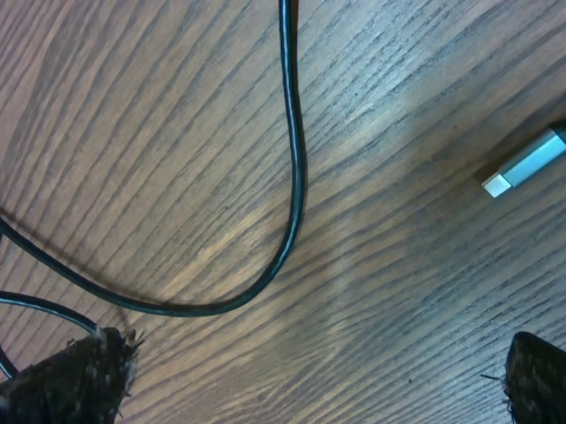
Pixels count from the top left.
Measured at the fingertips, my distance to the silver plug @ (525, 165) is 9cm.
